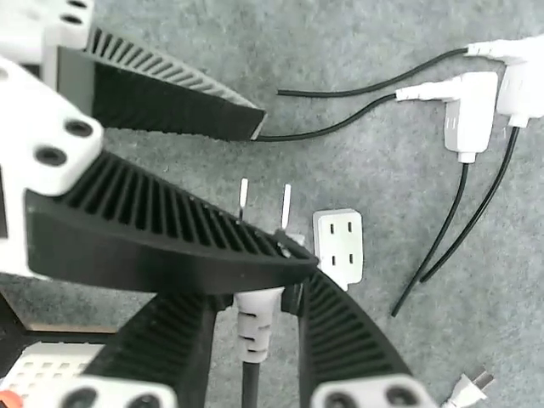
the spot at column 464, row 169 depth (from camera) (inches):
10.4
lens-to-empty white socket block at pixel column 337, row 246 distance (inches):
10.1
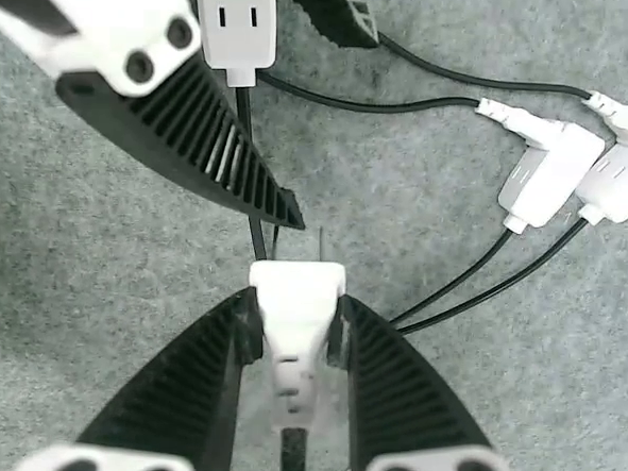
the spot at column 255, row 100 depth (from camera) (inches):
8.4
lens-to-white plug at pixel column 298, row 284 distance (inches):
4.8
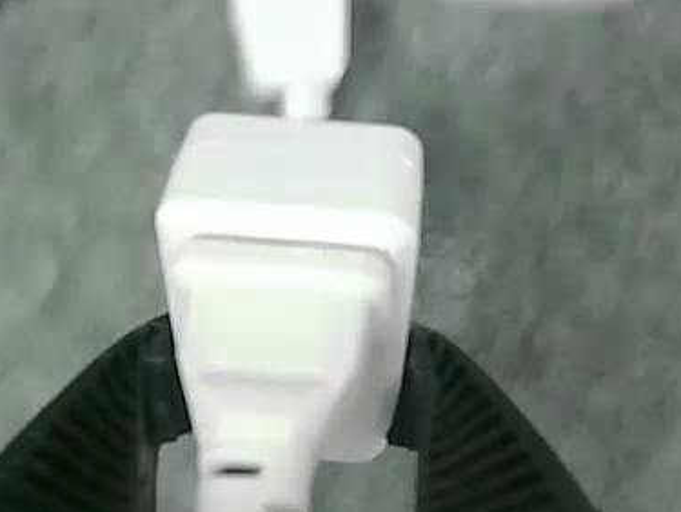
the spot at column 465, row 0 depth (from camera) (inches):
7.2
lens-to-spot at column 505, row 507 distance (inches):
3.6
